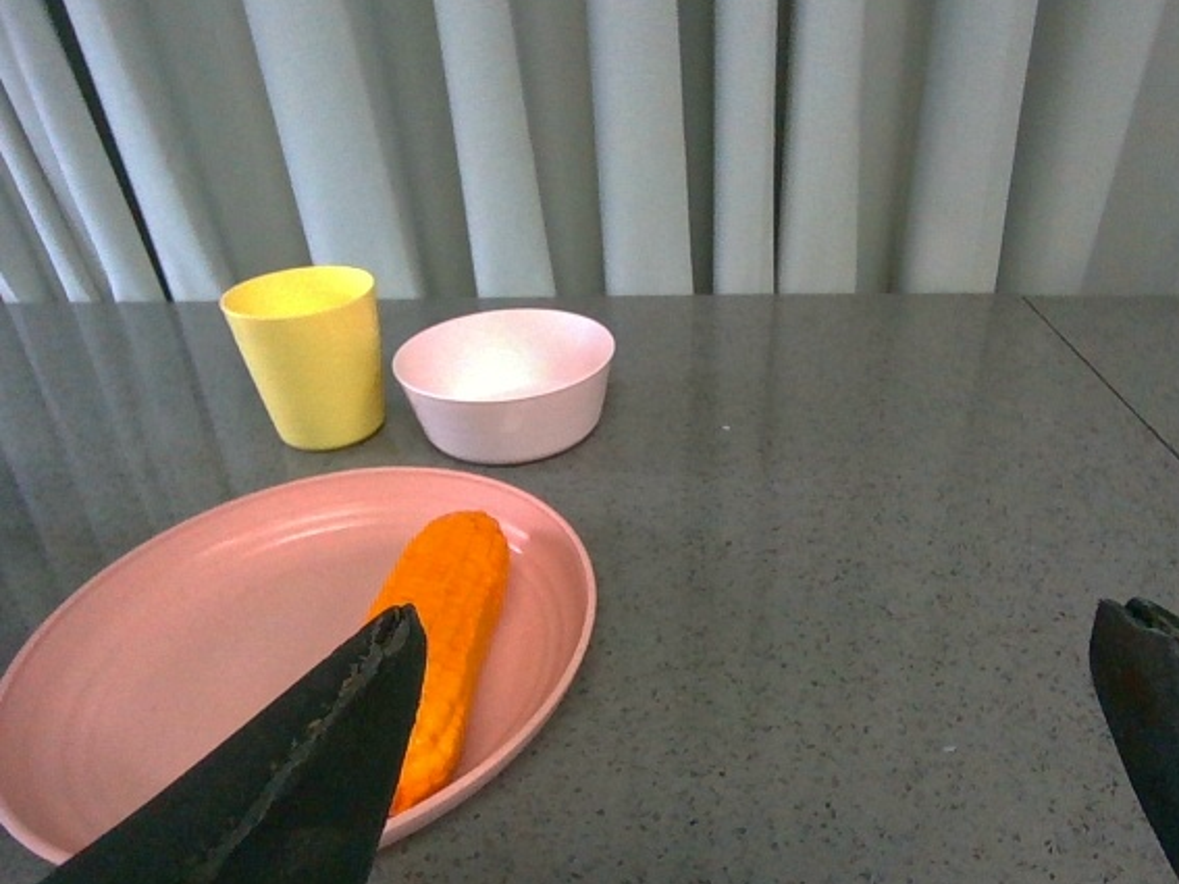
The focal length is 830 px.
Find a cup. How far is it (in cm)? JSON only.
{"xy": [306, 354], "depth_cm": 41.5}
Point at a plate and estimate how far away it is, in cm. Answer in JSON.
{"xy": [190, 635], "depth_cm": 32.2}
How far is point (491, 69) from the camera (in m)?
0.561
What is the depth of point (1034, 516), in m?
0.394
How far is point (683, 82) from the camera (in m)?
0.585
